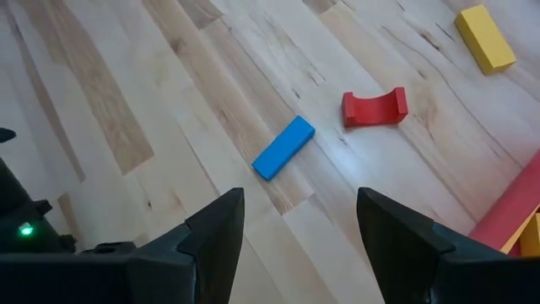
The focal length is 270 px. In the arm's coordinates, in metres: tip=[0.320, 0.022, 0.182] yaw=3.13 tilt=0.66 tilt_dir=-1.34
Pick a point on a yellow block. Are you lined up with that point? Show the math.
Yellow block: at (490, 49)
Going straight down, the gripper lands at: (316, 219)
Error right in the image ≈ 0.191 m
Error up in the image ≈ 0.174 m
Image right, in the arm's axes = (cos(yaw), sin(yaw)) = (cos(3.13), sin(3.13)) = (-1.000, 0.012)
Image up, in the arm's axes = (-sin(yaw), cos(yaw)) = (-0.012, -1.000)
Move = error right × image right + error up × image up = 0.191 × (-1.000, 0.012) + 0.174 × (-0.012, -1.000) = (-0.193, -0.172) m
New position = tip + move = (0.320, 0.022) + (-0.193, -0.172) = (0.127, -0.150) m
Distance to move = √((-0.193)² + (-0.172)²) = 0.259 m
Lined up (within 0.02 m)? 0.259 ≥ 0.02, so no
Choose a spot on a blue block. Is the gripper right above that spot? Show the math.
Blue block: at (289, 142)
Going straight down, the gripper lands at: (316, 219)
Error right in the image ≈ -0.025 m
Error up in the image ≈ 0.081 m
Image right, in the arm's axes = (cos(yaw), sin(yaw)) = (cos(3.13), sin(3.13)) = (-1.000, 0.012)
Image up, in the arm's axes = (-sin(yaw), cos(yaw)) = (-0.012, -1.000)
Move = error right × image right + error up × image up = -0.025 × (-1.000, 0.012) + 0.081 × (-0.012, -1.000) = (0.024, -0.081) m
New position = tip + move = (0.320, 0.022) + (0.024, -0.081) = (0.344, -0.059) m
Distance to move = √(0.024² + (-0.081)²) = 0.084 m
Lined up (within 0.02 m)? 0.084 ≥ 0.02, so no
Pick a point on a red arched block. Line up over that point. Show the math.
Red arched block: at (381, 110)
Going straight down, the gripper lands at: (316, 219)
Error right in the image ≈ 0.075 m
Error up in the image ≈ 0.114 m
Image right, in the arm's axes = (cos(yaw), sin(yaw)) = (cos(3.13), sin(3.13)) = (-1.000, 0.012)
Image up, in the arm's axes = (-sin(yaw), cos(yaw)) = (-0.012, -1.000)
Move = error right × image right + error up × image up = 0.075 × (-1.000, 0.012) + 0.114 × (-0.012, -1.000) = (-0.076, -0.113) m
New position = tip + move = (0.320, 0.022) + (-0.076, -0.113) = (0.244, -0.091) m
Distance to move = √((-0.076)² + (-0.113)²) = 0.136 m
Lined up to begin with (within 0.02 m)? 0.136 ≥ 0.02, so no
